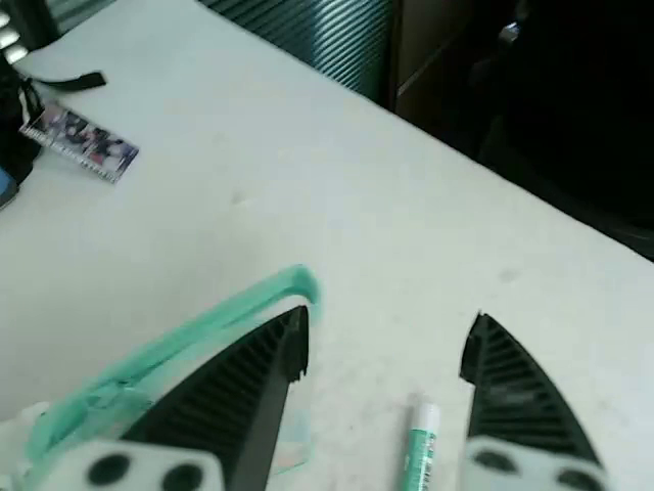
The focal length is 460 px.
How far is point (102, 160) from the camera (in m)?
0.459
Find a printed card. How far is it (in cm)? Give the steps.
Position in the image: (79, 138)
Endpoints: (69, 158), (90, 122)
Size in pixels = sqrt((90 - 69)**2 + (158 - 122)**2) = 42 px
Actual size ~ 4.3 cm
Depth = focal length * actual size / size in pixels = 460 * 4.3 / 42 = 47.1 cm
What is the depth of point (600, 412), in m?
0.377
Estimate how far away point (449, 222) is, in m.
0.462
